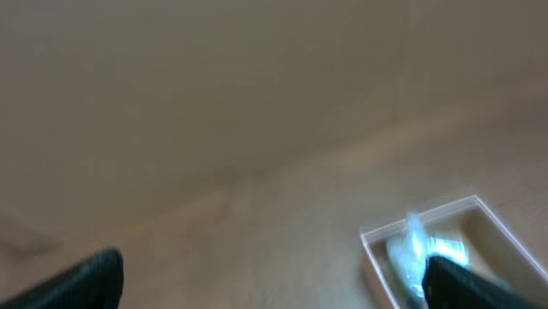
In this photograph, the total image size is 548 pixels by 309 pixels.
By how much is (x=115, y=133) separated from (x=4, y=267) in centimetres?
42.7

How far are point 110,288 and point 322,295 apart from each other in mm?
470

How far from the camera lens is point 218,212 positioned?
0.64 m

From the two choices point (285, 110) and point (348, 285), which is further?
point (285, 110)

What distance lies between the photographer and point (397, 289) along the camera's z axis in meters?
0.44

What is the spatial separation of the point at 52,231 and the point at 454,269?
795 mm

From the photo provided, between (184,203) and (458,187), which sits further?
(184,203)

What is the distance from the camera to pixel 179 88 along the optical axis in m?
0.51

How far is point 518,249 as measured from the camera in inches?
15.21

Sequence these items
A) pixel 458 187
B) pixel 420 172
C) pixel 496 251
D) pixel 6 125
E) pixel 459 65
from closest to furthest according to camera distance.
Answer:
pixel 496 251, pixel 6 125, pixel 458 187, pixel 420 172, pixel 459 65

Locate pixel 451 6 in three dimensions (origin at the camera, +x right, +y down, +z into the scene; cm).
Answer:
(32.3, -27.0, 54.8)

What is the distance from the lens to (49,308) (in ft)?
0.21

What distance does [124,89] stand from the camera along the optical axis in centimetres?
48.0

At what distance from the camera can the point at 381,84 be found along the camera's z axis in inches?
24.99

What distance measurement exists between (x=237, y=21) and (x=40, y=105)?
1.060 ft

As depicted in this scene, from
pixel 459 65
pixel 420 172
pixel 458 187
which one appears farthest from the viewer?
pixel 459 65

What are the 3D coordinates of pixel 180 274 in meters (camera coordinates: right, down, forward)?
(-0.177, 0.226, 0.574)

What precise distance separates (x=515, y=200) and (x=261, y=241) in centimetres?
45.9

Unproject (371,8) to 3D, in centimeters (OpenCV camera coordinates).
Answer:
(16.3, -24.3, 50.7)

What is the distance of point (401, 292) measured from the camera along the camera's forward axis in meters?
0.44

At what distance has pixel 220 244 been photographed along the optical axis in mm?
597

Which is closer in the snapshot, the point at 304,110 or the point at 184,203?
the point at 304,110

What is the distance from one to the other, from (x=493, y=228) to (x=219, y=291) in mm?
442
